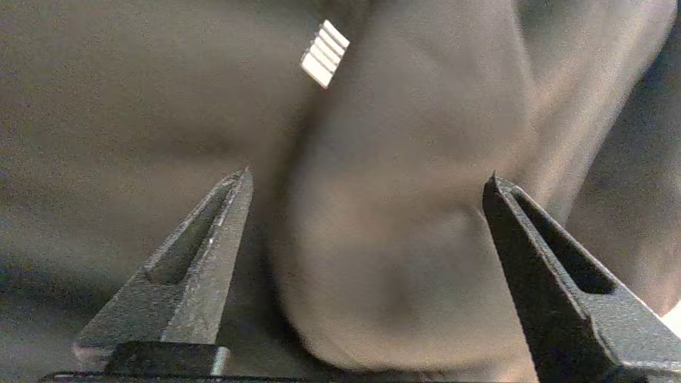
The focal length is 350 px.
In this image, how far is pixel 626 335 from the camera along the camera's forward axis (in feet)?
0.22

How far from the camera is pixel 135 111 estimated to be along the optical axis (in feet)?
0.40

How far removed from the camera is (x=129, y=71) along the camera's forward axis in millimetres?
116

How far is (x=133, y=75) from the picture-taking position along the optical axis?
117 mm
